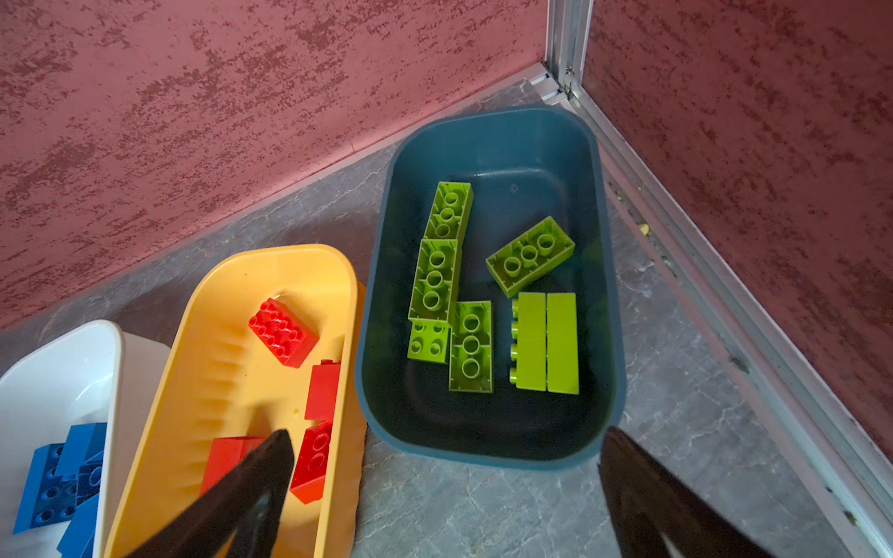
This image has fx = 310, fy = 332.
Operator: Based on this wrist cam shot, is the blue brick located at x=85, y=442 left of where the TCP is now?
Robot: Yes
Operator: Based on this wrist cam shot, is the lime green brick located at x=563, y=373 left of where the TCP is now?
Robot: No
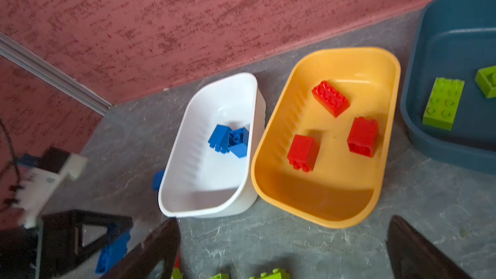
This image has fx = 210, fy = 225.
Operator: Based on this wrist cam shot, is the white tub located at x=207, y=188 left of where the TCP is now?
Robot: Yes
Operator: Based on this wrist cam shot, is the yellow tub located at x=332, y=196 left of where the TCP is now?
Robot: No
